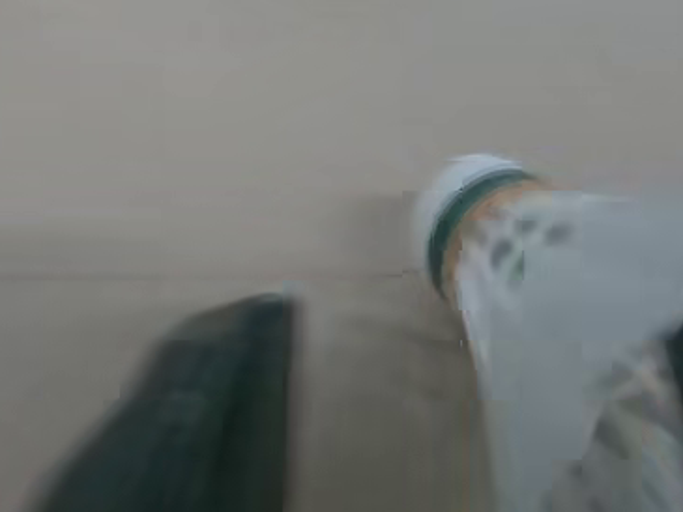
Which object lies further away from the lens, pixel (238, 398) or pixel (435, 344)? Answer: pixel (435, 344)
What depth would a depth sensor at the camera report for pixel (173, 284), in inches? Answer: 5.3
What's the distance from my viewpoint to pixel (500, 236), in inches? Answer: 4.7
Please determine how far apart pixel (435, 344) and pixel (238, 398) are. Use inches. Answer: 2.2
